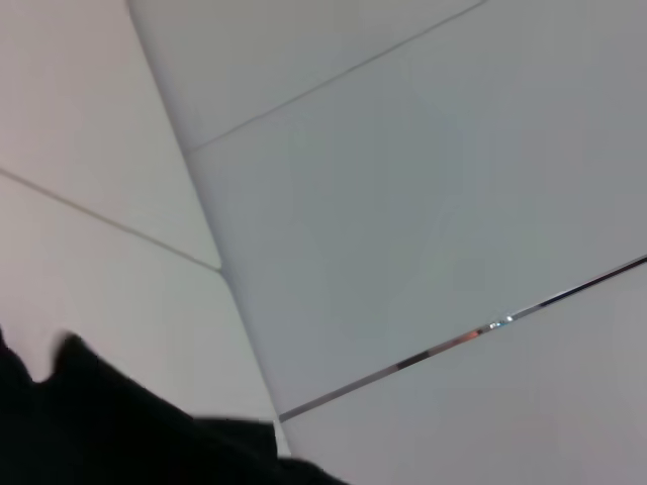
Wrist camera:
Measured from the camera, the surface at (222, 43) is 0.790 meters away.
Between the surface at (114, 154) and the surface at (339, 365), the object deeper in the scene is the surface at (339, 365).
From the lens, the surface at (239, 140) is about 0.767 meters away.
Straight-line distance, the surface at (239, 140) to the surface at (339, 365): 0.301 meters.
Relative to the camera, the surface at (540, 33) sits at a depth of 0.693 meters.
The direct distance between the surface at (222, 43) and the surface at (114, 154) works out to 0.282 meters.
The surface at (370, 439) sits 0.678 meters from the camera.
